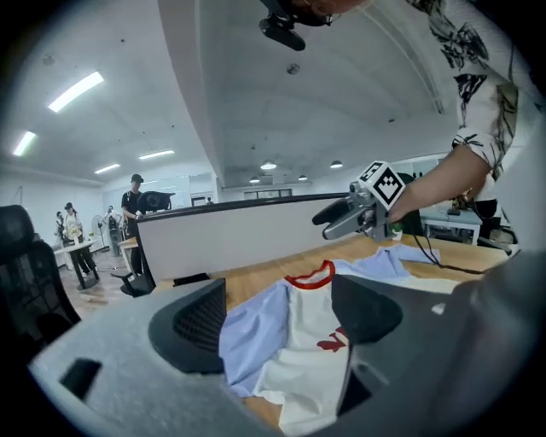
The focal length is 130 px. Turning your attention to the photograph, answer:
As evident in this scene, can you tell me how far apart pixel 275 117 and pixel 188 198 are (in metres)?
4.014

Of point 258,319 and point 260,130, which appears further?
point 260,130

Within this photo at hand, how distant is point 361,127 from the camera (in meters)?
3.710

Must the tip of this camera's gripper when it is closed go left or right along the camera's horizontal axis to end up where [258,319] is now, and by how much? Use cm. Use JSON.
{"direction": "left", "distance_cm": 4.4}

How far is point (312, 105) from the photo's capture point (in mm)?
2787

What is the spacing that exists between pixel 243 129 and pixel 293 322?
4620mm

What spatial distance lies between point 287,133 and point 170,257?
4951 mm

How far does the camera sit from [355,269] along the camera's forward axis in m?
0.350

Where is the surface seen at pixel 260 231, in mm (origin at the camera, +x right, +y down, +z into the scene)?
(-64, 63, 500)

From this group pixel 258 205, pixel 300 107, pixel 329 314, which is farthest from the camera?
pixel 300 107

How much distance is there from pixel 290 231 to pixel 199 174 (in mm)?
5074

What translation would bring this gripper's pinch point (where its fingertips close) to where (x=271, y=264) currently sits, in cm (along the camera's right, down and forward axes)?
(-2.9, 14.0, 38.3)

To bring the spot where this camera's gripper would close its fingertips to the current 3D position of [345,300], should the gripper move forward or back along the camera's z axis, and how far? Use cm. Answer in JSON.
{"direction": "back", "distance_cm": 4.1}

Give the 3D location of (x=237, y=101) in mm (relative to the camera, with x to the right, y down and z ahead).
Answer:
(-939, -2737, 2404)

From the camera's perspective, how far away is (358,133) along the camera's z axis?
415.2cm

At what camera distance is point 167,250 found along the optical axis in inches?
14.98

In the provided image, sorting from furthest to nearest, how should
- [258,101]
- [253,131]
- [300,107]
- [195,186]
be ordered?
[195,186], [253,131], [300,107], [258,101]

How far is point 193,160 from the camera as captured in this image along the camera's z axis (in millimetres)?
4051

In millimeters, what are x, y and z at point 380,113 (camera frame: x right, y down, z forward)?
(3254, -3246, 2745)

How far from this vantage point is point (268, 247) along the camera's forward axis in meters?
0.517

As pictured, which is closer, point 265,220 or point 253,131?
point 265,220

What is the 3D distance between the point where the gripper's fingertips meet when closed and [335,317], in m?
0.206

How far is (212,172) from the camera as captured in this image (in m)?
4.382

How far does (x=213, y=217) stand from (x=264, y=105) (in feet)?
11.866

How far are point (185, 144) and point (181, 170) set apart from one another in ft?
3.078

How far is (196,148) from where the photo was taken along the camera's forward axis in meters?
3.902

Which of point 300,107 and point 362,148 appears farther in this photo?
point 362,148
